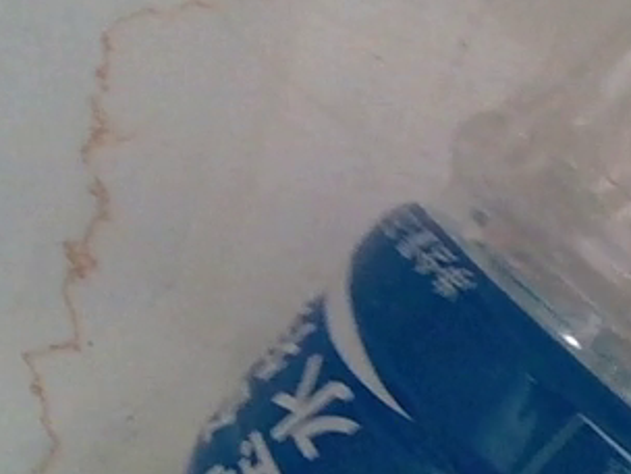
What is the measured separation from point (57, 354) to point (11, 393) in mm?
12

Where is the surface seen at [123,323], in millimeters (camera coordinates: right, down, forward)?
(-33, 15, 148)

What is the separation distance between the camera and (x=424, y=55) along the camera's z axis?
135 mm

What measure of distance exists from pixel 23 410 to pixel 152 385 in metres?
0.025

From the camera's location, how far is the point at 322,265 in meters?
0.138

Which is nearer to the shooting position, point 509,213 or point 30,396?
point 509,213

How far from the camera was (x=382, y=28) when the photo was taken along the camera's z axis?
13.6 cm

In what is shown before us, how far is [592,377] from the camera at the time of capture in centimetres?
7.3

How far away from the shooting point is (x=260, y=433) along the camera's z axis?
90 millimetres

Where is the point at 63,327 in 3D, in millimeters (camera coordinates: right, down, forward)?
(-44, 16, 151)

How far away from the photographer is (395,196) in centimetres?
13.6

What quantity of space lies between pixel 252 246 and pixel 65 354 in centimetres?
4.0

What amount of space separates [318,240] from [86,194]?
0.043 m

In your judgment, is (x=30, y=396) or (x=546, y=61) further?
(x=30, y=396)

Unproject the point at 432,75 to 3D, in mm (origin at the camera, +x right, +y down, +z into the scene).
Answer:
(20, -27, 134)

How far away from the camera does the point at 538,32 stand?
130 millimetres

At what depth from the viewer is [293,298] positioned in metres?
0.140

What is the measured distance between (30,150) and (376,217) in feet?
0.209

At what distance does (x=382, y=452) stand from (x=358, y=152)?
68 mm

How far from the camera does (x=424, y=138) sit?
134 mm
